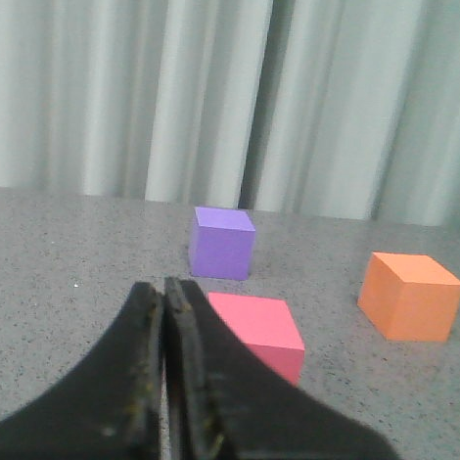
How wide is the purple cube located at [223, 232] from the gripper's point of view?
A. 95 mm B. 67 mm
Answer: B
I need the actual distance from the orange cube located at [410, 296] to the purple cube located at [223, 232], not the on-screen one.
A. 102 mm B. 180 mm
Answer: B
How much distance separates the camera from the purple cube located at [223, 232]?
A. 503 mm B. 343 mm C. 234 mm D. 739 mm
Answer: A
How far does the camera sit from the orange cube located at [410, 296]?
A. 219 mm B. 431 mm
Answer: B
